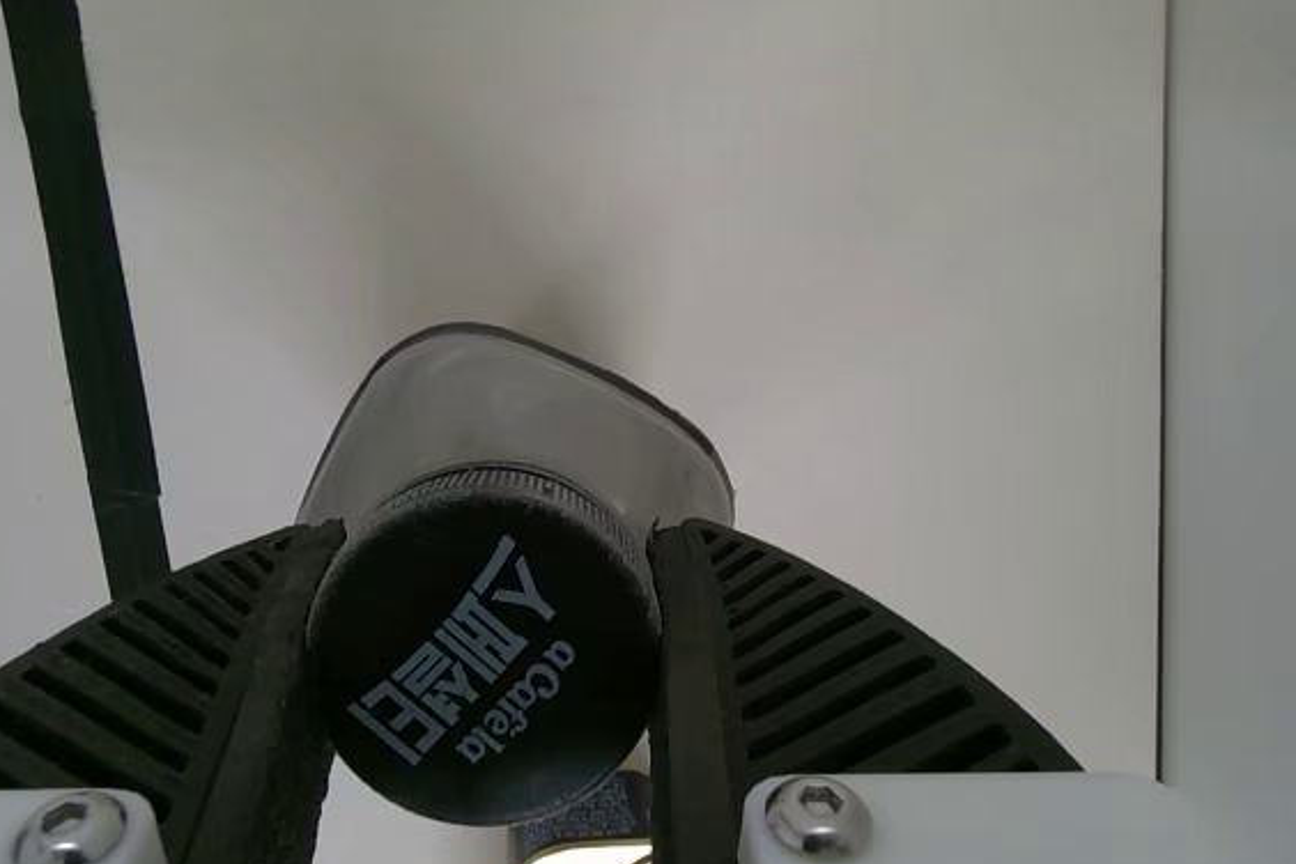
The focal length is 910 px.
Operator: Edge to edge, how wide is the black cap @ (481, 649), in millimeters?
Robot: about 36 millimeters
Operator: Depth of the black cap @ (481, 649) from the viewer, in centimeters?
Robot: about 9.2 centimeters
